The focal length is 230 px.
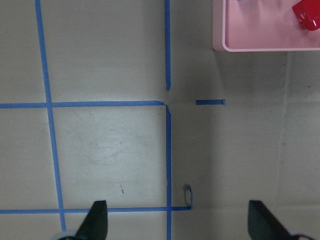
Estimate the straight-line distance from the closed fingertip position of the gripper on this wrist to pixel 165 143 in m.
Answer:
0.330

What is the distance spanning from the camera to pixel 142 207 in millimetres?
520

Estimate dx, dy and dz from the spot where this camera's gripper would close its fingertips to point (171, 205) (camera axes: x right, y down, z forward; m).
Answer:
(0.011, 0.133, 0.360)

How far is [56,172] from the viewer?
0.498 meters

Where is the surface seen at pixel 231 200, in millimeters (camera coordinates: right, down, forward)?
(158, 178, 520)

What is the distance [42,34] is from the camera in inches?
17.34

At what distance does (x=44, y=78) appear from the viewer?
0.457 meters

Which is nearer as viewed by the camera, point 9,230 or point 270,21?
point 270,21

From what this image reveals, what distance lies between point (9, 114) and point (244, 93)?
47.9 centimetres

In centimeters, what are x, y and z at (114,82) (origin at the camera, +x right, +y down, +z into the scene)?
(-9.4, -7.7, 46.1)

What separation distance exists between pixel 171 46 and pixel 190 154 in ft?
0.739

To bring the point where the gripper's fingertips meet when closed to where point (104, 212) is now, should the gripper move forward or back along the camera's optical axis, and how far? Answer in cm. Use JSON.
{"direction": "back", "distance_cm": 2.2}

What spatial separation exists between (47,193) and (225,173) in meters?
0.393

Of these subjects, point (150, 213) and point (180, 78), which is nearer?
point (180, 78)

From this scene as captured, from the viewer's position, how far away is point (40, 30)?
1.439 ft

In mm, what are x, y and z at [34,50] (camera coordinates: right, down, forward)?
(-243, -135, 446)

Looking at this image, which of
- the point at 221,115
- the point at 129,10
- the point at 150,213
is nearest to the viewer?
the point at 129,10

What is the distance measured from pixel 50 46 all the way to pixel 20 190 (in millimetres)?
316

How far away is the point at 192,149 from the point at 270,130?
168mm

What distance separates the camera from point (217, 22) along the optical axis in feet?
1.298

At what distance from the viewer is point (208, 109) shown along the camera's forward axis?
476mm

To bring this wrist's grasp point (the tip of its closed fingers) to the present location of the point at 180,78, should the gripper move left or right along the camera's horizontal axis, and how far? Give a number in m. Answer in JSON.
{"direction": "right", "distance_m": 0.026}

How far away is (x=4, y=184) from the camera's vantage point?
501mm

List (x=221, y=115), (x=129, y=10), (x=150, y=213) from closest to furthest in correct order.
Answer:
(x=129, y=10)
(x=221, y=115)
(x=150, y=213)

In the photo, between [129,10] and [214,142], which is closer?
[129,10]

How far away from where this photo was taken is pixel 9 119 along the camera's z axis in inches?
18.58

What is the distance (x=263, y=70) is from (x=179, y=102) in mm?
178
